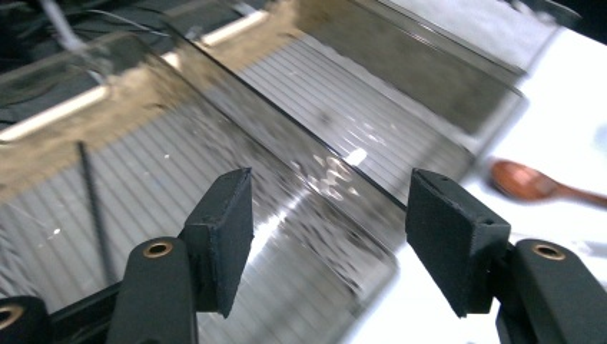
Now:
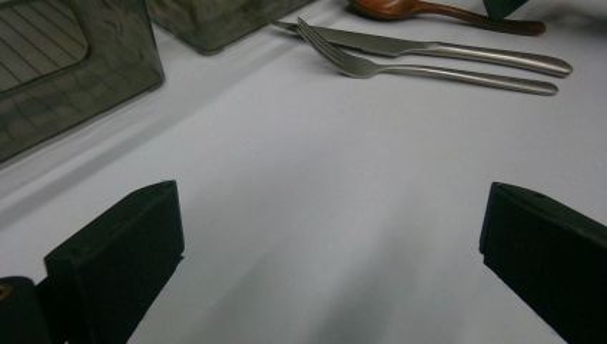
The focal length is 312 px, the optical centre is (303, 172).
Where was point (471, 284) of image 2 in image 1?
out of view
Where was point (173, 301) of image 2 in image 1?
out of view
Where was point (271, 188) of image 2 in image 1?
out of view
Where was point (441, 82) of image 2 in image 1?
hidden
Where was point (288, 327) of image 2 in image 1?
out of view
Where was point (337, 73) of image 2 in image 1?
hidden
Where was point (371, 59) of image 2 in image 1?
hidden
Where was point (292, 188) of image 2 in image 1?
out of view
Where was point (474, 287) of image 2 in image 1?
out of view
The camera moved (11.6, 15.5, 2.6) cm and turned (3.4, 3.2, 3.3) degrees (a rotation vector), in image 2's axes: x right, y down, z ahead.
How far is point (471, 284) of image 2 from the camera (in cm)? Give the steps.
In image 1: out of view, so can't triangulate
Estimated depth: about 13.6 cm
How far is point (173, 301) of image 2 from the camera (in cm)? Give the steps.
In image 1: out of view, so can't triangulate
Estimated depth: about 12.0 cm
